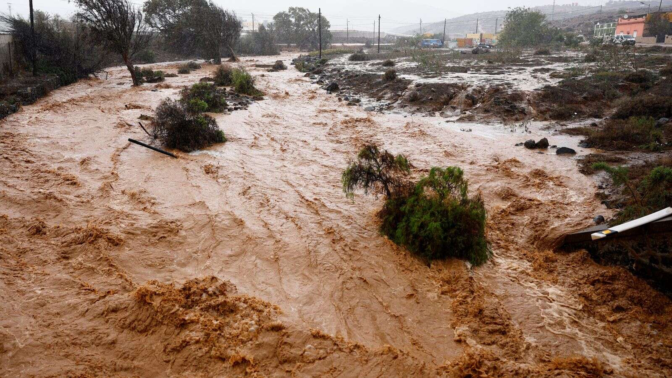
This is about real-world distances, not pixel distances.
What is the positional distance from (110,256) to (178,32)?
3711cm

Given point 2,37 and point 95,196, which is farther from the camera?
point 2,37

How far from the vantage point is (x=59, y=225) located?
20.4 ft

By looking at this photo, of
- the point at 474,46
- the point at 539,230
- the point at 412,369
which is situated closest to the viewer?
the point at 412,369

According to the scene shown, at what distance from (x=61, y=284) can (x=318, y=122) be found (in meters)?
10.3

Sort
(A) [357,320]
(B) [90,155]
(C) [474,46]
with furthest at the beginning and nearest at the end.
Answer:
(C) [474,46], (B) [90,155], (A) [357,320]

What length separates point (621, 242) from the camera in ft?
15.9

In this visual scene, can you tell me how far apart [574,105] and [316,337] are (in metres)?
13.8

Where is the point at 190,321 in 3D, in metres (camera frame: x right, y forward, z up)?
(-1.61, 4.22, -1.47)

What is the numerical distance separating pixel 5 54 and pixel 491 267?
25.4 m

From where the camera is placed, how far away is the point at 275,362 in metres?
3.87

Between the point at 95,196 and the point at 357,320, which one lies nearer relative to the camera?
the point at 357,320

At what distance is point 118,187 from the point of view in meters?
7.98

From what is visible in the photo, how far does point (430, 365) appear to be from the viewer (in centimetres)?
388

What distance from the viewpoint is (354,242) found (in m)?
6.14

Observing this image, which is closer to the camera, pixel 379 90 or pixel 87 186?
pixel 87 186

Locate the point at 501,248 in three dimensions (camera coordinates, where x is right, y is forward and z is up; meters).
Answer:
(2.57, 5.92, -0.93)

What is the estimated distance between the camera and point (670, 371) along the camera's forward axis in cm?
371

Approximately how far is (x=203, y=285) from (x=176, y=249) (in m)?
1.29

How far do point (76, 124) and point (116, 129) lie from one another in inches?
67.1

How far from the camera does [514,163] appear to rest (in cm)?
946

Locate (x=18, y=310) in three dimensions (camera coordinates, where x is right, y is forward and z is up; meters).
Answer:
(-3.60, 4.32, -1.37)

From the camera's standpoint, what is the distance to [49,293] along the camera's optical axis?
4.62 meters
